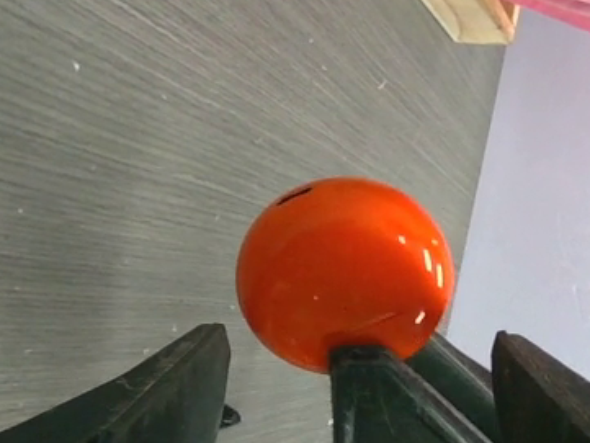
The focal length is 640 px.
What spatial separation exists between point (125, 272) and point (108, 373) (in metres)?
0.041

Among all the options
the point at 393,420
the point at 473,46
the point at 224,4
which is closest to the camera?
the point at 393,420

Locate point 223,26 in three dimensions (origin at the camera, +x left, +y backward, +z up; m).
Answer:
(0.031, -0.294, 0.085)

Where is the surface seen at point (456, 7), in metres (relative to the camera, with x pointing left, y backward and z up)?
(-0.125, -0.493, 0.164)

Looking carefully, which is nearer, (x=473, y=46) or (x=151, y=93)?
(x=151, y=93)

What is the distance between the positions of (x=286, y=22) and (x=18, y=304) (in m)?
0.194

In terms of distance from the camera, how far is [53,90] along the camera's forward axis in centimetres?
22.3

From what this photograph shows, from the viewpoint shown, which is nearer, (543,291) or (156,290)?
(156,290)

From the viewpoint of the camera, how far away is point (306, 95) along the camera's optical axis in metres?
0.366

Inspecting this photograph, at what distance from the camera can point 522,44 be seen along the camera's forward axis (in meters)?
0.793

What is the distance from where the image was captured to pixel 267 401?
378mm

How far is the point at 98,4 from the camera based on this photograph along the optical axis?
0.769 feet

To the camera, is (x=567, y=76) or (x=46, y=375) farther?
(x=567, y=76)

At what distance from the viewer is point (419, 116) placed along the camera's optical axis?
528 mm

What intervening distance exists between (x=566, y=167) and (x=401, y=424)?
67.8cm

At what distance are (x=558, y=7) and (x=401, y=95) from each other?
145mm

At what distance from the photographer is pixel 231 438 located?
34.9 centimetres

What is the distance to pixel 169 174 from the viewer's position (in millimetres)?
277

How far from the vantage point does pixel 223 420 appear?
0.333 metres

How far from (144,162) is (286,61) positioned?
0.372 ft

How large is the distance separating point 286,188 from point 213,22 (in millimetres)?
104

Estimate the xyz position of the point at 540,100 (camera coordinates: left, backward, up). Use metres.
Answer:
(-0.301, -0.771, 0.149)

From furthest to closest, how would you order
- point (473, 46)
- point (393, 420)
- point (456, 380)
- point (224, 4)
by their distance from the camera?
point (473, 46)
point (224, 4)
point (456, 380)
point (393, 420)
